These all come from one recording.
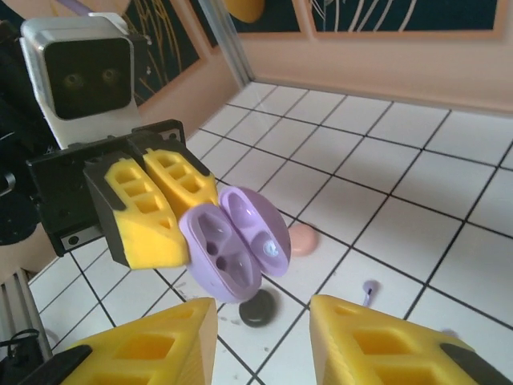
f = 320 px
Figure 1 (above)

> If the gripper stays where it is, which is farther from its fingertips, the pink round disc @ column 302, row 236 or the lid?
The pink round disc
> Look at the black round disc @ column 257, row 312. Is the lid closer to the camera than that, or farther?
Closer
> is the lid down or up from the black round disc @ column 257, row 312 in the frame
Up
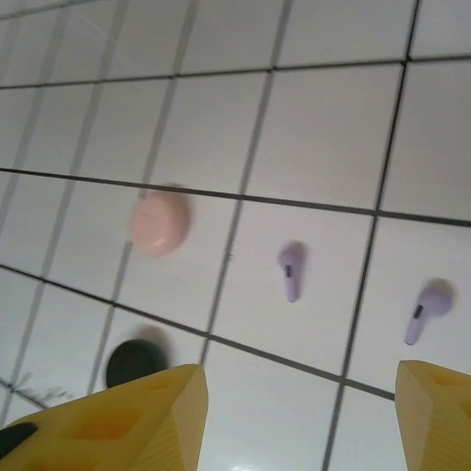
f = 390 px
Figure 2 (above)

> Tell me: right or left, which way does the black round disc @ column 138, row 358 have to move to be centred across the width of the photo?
Right
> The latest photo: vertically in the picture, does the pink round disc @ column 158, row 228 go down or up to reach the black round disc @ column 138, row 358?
Down
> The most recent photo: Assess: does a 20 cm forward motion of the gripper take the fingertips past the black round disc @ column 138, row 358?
Yes
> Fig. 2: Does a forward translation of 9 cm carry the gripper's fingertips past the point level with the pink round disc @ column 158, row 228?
No
